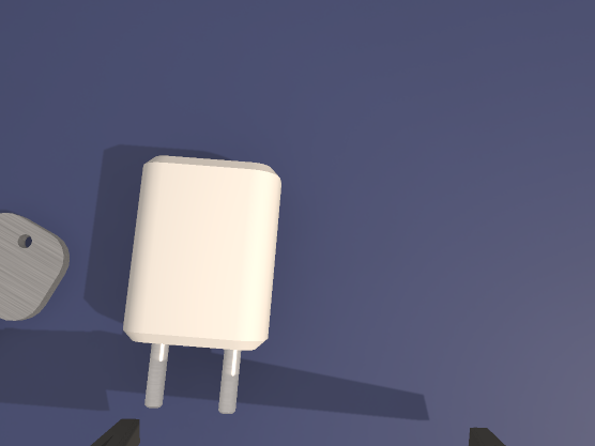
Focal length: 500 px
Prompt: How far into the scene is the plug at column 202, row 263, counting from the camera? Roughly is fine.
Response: 124 mm

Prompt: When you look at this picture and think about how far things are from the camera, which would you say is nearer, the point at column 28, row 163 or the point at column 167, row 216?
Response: the point at column 167, row 216

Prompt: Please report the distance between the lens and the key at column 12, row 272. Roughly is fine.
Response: 142 mm

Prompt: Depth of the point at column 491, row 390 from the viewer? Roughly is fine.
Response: 137 mm

